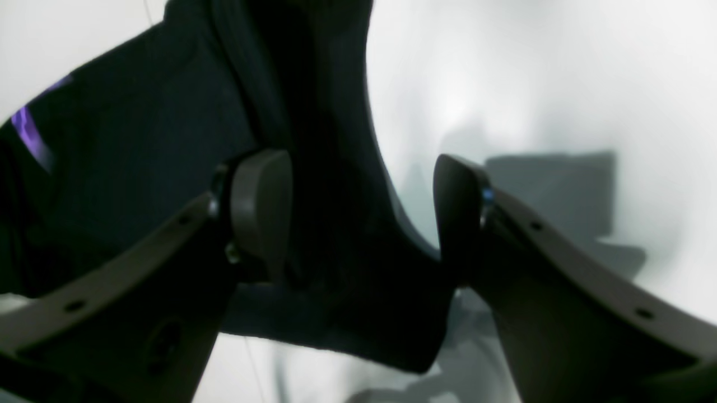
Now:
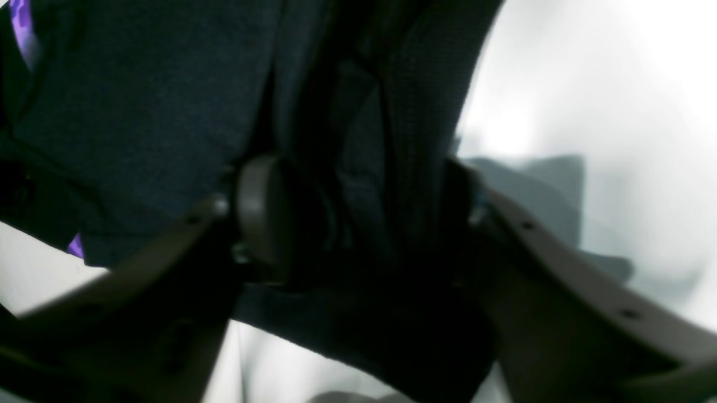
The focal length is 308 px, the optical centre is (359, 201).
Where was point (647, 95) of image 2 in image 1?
[477, 106]
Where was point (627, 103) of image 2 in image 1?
[466, 114]
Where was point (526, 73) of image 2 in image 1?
[397, 108]
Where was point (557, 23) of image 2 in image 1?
[405, 73]
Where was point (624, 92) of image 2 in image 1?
[462, 107]
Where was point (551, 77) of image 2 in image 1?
[413, 107]
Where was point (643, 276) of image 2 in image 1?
hidden
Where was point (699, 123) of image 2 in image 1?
[516, 116]
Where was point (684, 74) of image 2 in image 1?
[494, 87]
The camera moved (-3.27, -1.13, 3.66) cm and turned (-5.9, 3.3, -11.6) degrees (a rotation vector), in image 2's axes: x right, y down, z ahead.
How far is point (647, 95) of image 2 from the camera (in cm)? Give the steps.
Same point in image 1: (477, 106)
Lens distortion: small
Without the rotation = (477, 106) rotated by (5.9, -3.3, 11.6) degrees = (481, 97)
Disparity in x = 481 - 647 = -166 px
Pixels from centre = 481 - 359 = 122 px
Depth = (focal length × move right - pixels from centre × move ahead) / disparity = (308 × (-3.27) - 122 × 3.66) / (-166) = (-1007.16 - 446.52) / (-166) = -1453.68 / (-166) = 8.8 cm
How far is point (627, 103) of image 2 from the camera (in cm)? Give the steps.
Same point in image 1: (466, 114)
Lens distortion: small
Without the rotation = (466, 114) rotated by (5.9, -3.3, 11.6) degrees = (468, 103)
Disparity in x = 468 - 627 = -159 px
Pixels from centre = 468 - 359 = 109 px
Depth = (focal length × move right - pixels from centre × move ahead) / disparity = (308 × (-3.27) - 109 × 3.66) / (-159) = (-1007.16 - 398.94) / (-159) = -1406.1 / (-159) = 8.8 cm
